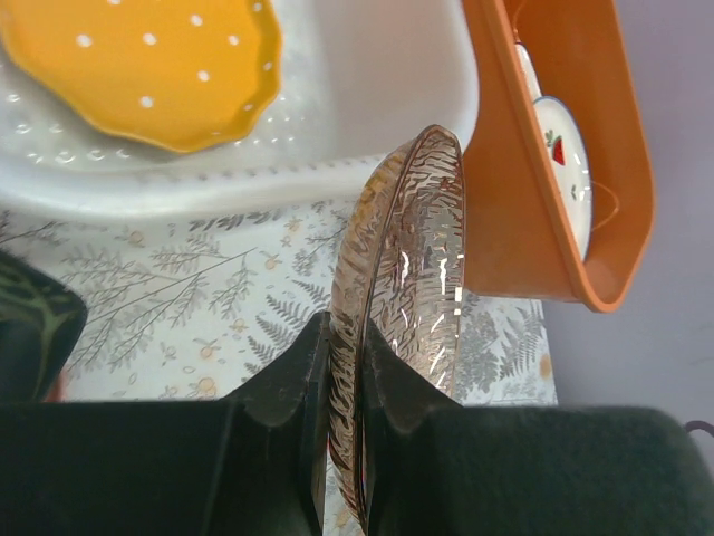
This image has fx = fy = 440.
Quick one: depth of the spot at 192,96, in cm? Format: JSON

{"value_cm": 31.5}

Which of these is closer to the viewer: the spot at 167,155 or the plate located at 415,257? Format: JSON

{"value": "plate located at 415,257"}

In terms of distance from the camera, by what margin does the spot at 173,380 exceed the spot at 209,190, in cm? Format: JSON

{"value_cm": 13.2}

